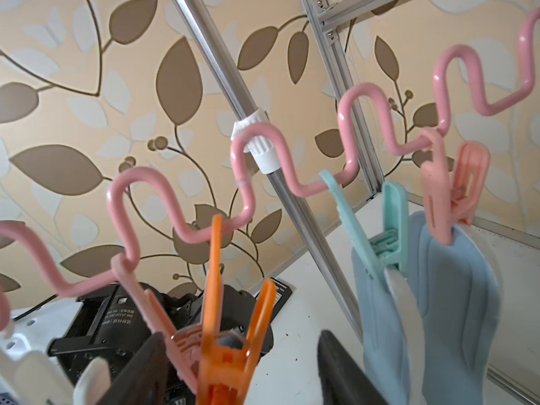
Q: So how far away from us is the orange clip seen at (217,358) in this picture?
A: 0.093m
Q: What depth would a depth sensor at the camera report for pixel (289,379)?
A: 0.461m
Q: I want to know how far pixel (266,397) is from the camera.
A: 0.453m
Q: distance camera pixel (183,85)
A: 0.517m
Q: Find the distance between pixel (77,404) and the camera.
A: 0.076m
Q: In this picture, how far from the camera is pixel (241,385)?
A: 0.091m
